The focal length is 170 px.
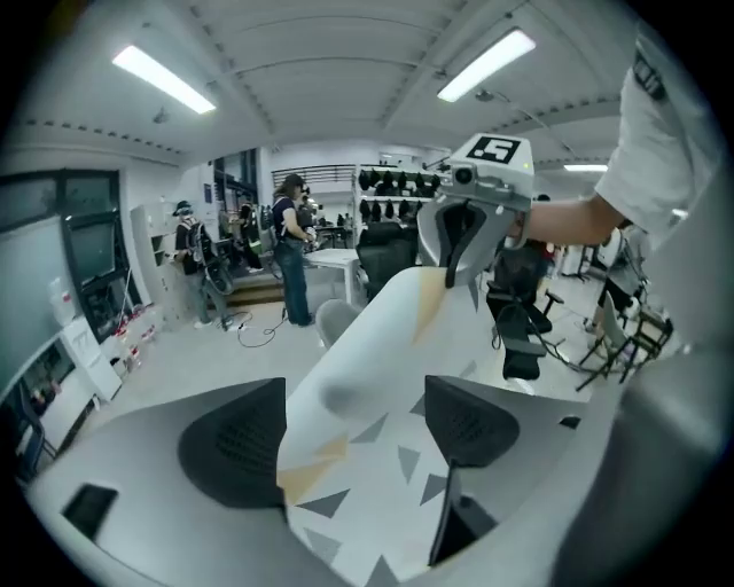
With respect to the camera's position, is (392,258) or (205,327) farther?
(205,327)

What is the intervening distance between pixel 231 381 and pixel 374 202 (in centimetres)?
261.8

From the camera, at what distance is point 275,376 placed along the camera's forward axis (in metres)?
1.27

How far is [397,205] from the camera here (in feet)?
7.75

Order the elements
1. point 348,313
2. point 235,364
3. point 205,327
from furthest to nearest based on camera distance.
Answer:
point 205,327 → point 235,364 → point 348,313

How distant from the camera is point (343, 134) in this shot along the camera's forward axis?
243.1cm

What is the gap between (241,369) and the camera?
129.9 cm

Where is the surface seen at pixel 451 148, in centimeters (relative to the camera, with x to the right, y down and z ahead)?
(171.9, -289.5, 263.7)

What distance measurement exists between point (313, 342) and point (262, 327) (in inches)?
30.31

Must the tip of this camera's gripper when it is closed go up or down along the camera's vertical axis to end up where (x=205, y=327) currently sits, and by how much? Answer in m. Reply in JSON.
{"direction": "down", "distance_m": 0.415}

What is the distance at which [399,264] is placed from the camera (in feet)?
4.84

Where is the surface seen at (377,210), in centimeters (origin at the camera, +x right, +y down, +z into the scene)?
(18.0, -116.2, 227.7)

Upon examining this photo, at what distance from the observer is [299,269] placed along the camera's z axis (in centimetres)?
175.3

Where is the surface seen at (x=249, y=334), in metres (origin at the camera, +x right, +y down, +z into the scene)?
(-1.350, 0.480, 1.778)

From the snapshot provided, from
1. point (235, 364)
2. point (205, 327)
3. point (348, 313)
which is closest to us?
point (348, 313)

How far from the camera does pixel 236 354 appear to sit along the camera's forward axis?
146.2 cm

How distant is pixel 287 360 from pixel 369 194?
234.1 cm

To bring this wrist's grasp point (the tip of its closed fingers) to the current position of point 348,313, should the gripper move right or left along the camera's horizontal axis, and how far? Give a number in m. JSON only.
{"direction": "left", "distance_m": 0.088}

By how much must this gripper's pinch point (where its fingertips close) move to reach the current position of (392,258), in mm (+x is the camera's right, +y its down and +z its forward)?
(232, -355, 1360)

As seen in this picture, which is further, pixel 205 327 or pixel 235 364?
pixel 205 327

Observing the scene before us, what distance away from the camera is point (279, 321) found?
2024mm

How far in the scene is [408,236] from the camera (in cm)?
220.7

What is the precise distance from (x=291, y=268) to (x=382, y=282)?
95.2 cm

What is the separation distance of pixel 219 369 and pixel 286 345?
27.52 inches

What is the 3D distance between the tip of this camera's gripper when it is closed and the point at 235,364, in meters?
1.85

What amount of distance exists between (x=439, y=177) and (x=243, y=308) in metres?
3.59
